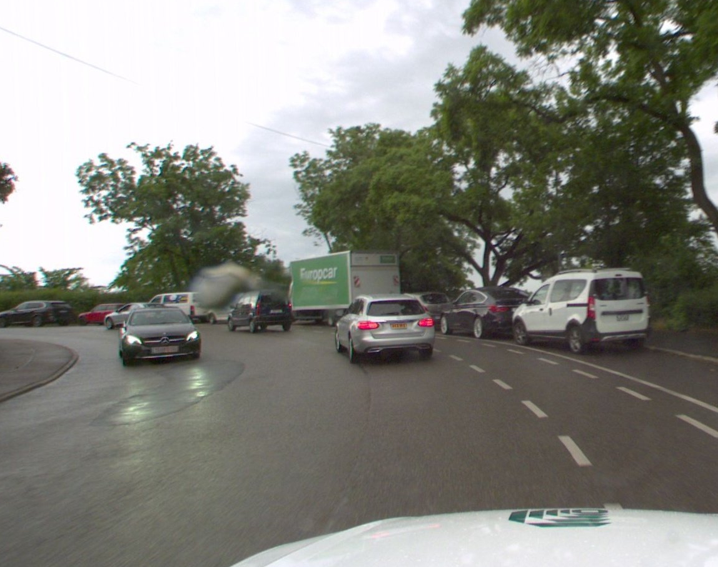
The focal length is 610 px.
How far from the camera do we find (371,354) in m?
12.6

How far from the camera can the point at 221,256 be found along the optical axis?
47041mm

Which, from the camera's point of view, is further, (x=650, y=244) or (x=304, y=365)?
(x=650, y=244)

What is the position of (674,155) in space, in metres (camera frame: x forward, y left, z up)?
(18.06, -10.31, 4.21)

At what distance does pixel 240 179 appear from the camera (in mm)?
45907

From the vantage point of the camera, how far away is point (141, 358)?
60.3 ft

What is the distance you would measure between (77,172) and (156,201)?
5.18m

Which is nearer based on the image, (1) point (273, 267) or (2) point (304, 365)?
(2) point (304, 365)

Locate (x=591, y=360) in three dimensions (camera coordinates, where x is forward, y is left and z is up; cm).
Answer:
(1123, -454, -151)

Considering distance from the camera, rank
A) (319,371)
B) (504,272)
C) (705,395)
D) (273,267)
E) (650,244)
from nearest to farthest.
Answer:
1. (705,395)
2. (319,371)
3. (650,244)
4. (504,272)
5. (273,267)

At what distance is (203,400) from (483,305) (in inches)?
363

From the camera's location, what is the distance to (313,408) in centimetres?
895

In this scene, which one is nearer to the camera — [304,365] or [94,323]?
[304,365]

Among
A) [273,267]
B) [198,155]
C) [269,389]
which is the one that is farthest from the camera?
[198,155]

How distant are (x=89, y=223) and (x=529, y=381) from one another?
4778 centimetres

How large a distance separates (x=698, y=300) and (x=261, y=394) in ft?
33.5

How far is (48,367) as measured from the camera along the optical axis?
1948 cm

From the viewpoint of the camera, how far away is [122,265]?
65.8 m

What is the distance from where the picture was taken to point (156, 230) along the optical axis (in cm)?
4800

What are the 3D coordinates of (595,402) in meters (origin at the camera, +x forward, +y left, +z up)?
(7.24, -2.98, -1.52)

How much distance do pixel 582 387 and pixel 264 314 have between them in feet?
68.1

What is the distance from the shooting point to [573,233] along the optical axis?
68.4 ft

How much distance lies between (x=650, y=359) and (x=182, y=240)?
41292 mm
